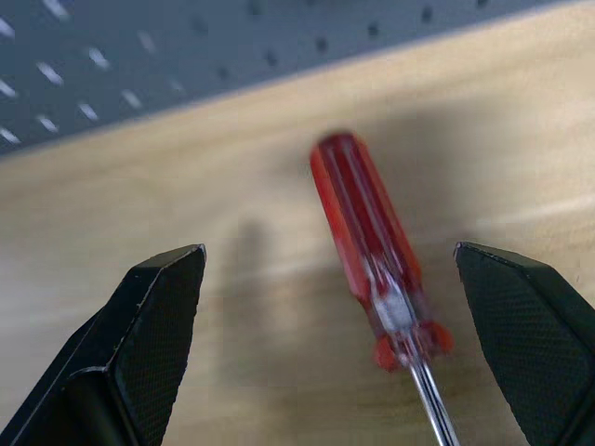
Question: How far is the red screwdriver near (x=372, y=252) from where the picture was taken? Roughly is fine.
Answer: ~116 millimetres.

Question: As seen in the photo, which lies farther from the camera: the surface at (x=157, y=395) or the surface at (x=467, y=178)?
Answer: The surface at (x=467, y=178).

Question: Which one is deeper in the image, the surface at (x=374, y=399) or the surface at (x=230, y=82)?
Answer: The surface at (x=230, y=82).

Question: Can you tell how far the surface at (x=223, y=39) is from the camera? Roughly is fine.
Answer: ~159 millimetres.

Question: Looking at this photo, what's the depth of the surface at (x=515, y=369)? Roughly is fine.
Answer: ~74 millimetres.

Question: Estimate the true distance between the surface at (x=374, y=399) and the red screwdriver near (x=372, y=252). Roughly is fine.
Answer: ~47 millimetres.

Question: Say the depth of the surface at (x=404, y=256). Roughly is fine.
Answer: ~116 millimetres.

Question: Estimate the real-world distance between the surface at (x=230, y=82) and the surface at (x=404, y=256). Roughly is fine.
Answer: ~120 millimetres.

